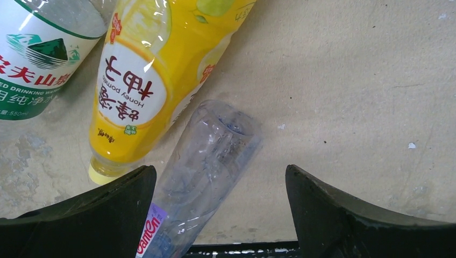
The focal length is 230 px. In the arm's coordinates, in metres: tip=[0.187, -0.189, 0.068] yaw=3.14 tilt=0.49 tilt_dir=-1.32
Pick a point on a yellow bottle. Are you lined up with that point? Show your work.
Yellow bottle: pixel (168, 37)
Going straight down, the gripper lands at: (225, 151)
Error right in the picture ≈ -0.023 m
Error up in the picture ≈ 0.078 m
Picture right, in the arm's axes = (cos(yaw), sin(yaw)) = (cos(3.14), sin(3.14)) = (-1.000, 0.002)
Picture up, in the arm's axes = (-sin(yaw), cos(yaw)) = (-0.002, -1.000)
Move = error right · picture right + error up · picture up = -0.023 · (-1.000, 0.002) + 0.078 · (-0.002, -1.000) = (0.023, -0.078) m
Goal = tip + move = (0.187, -0.189) + (0.023, -0.078) = (0.210, -0.267) m
Distance to move = √(0.023² + (-0.078)²) = 0.081 m
Lined up (within 0.02 m)? 0.081 ≥ 0.02, so no
